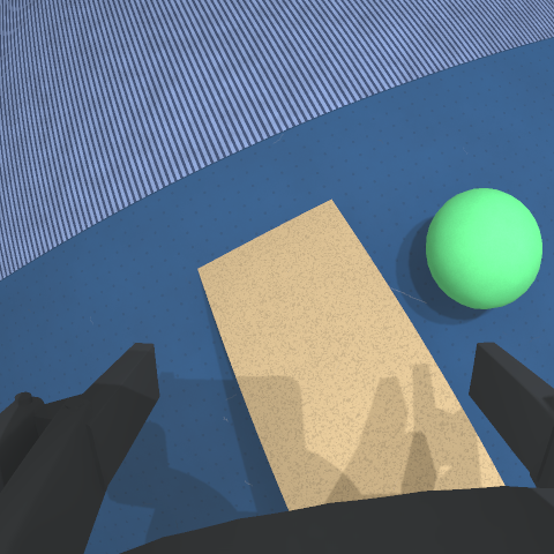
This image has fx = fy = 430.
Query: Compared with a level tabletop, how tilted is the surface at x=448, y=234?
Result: 54°
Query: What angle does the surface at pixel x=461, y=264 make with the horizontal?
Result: 50°
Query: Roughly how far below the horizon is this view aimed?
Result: 80°
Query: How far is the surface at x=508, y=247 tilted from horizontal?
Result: 9°
